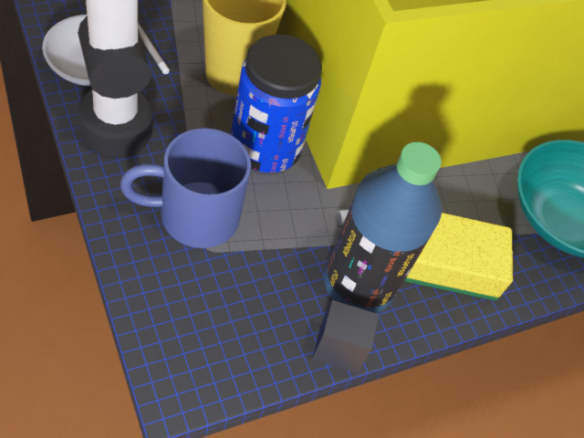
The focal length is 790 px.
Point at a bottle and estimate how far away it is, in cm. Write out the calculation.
Location: (385, 230)
Endpoints: (349, 209), (427, 241)
Span in pixels = sqrt((427 - 349)**2 + (241 - 209)**2) = 84 px
Physical span ~ 6.6 cm
Depth = focal length * physical span / span in pixels = 790 * 6.6 / 84 = 62.1 cm
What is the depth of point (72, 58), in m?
0.818
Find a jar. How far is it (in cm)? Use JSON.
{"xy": [276, 100], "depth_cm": 69.5}
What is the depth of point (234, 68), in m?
0.793
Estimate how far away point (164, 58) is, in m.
0.845
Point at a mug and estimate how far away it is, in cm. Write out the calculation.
Location: (203, 173)
Endpoints: (163, 222), (235, 139)
Span in pixels = sqrt((235 - 163)**2 + (222 - 139)**2) = 110 px
Physical span ~ 10.2 cm
Depth = focal length * physical span / span in pixels = 790 * 10.2 / 110 = 73.3 cm
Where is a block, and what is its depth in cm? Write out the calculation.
Location: (345, 337)
Endpoints: (319, 328), (372, 345)
Span in pixels = sqrt((372 - 319)**2 + (345 - 328)**2) = 56 px
Physical span ~ 4.5 cm
Depth = focal length * physical span / span in pixels = 790 * 4.5 / 56 = 63.5 cm
